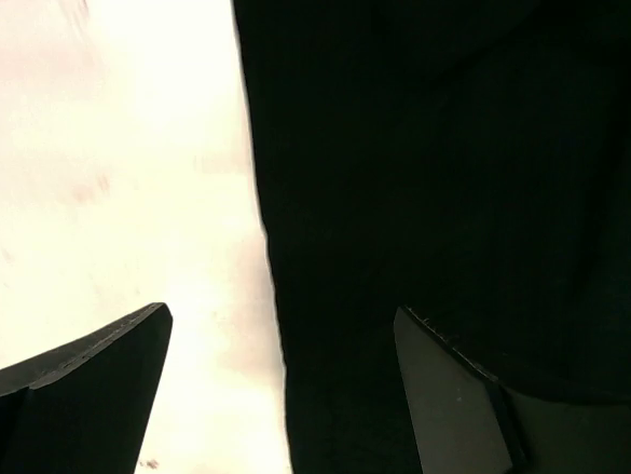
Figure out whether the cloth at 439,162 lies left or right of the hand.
right

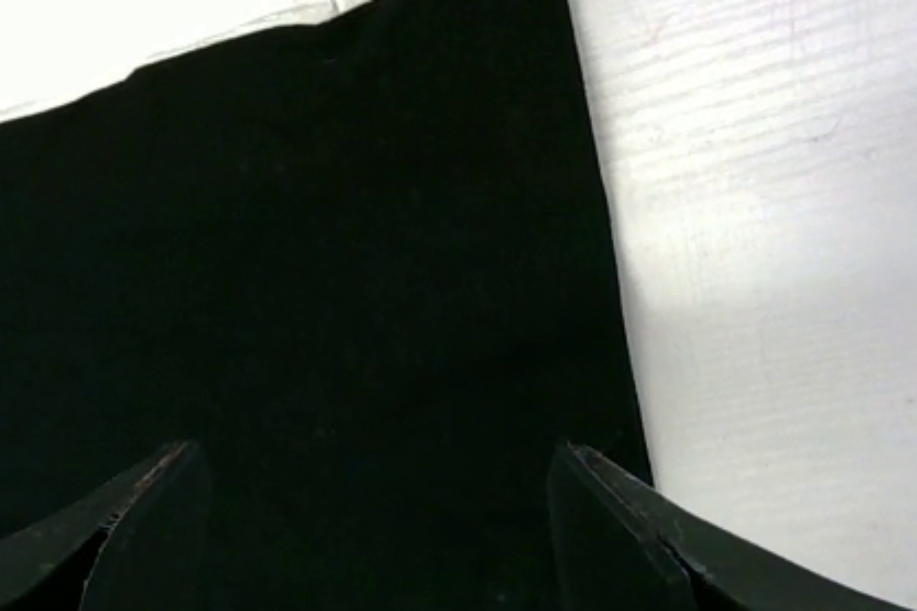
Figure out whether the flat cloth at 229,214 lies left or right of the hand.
left

